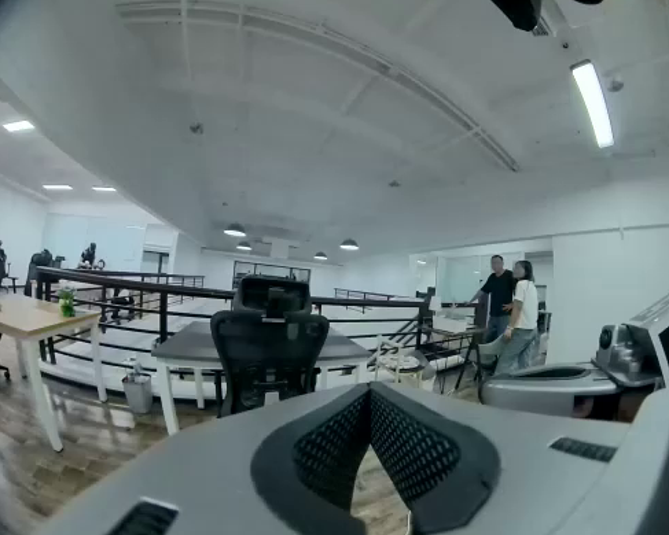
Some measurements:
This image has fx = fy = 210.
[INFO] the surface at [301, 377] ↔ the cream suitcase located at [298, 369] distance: no cream suitcase in this image
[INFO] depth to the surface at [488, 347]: 173 cm
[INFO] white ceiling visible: yes
